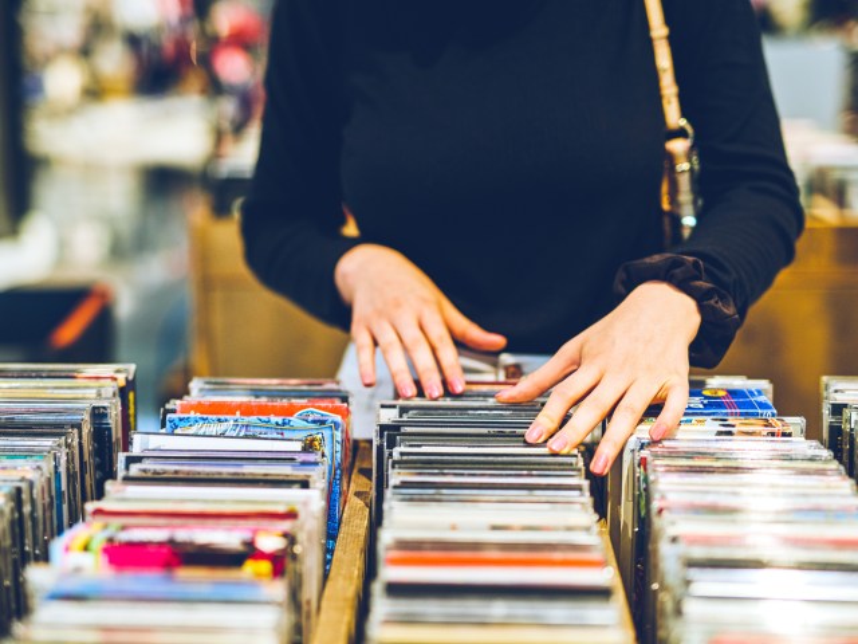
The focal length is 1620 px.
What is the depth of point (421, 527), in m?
0.953
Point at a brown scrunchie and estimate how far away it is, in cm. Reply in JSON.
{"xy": [699, 291], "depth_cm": 119.8}
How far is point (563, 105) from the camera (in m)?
1.343
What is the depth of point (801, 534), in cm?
95.5
